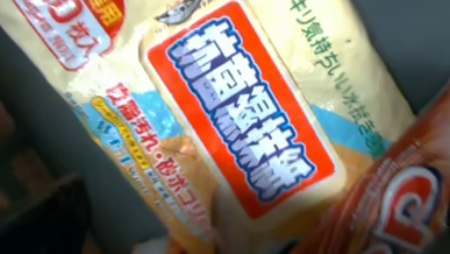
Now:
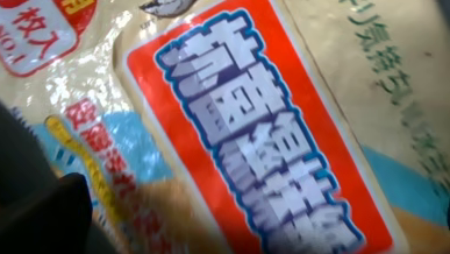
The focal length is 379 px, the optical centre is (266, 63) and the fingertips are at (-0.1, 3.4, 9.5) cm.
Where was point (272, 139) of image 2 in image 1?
[250, 104]
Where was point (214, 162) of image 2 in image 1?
[211, 122]
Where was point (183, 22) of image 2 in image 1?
[185, 27]
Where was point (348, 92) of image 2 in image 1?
[299, 69]
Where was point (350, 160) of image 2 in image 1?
[303, 114]
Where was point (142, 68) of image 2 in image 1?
[158, 60]
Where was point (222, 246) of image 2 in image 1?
[220, 179]
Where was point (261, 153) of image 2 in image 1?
[243, 114]
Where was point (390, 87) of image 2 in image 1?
[326, 64]
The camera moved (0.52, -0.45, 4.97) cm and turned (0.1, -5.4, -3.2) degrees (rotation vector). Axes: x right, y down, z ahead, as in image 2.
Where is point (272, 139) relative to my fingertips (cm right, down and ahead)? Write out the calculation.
Same point in image 1: (250, 104)
Lens distortion: small
Without the rotation = (250, 104) rotated by (-0.1, 5.4, 3.2) degrees = (283, 105)
Parallax in y = 105 − 139 = -34 px
Pixels from centre = 105 − 63 = 42 px
Depth = (focal length × move down − pixels from centre × move ahead) / parallax = (379 × (-0.45) − 42 × 4.97) / (-34) = (-170.55 − 208.74) / (-34) = -379.29 / (-34) = 11.2 cm
Right of the camera = (x − centre x) × depth / focal length = (272 − 266) × 11.2 / 379 = 0.2 cm
Down from the camera = (y − centre y) × depth / focal length = (139 − 63) × 11.2 / 379 = 2.2 cm
Offset = (right, down, depth) − fingertips = (0.2, 2.2, 11.2) − (-0.1, 3.4, 9.5) = (0.3, -1.2, 1.7) cm
Is that point where the fingertips would close? no
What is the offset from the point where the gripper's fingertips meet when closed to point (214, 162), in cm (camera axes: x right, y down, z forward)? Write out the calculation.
Same point in image 1: (211, 122)
Lens distortion: small
Without the rotation = (211, 122) rotated by (-0.1, 5.4, 3.2) degrees = (244, 120)
Parallax in y = 120 − 162 = -42 px
Pixels from centre = 120 − 63 = 57 px
Depth = (focal length × move down − pixels from centre × move ahead) / parallax = (379 × (-0.45) − 57 × 4.97) / (-42) = (-170.55 − 283.29) / (-42) = -453.84 / (-42) = 10.8 cm
Right of the camera = (x − centre x) × depth / focal length = (214 − 266) × 10.8 / 379 = -1.5 cm
Down from the camera = (y − centre y) × depth / focal length = (162 − 63) × 10.8 / 379 = 2.8 cm
Offset = (right, down, depth) − fingertips = (-1.5, 2.8, 10.8) − (-0.1, 3.4, 9.5) = (-1.4, -0.6, 1.3) cm
Is that point where the fingertips would close? maybe
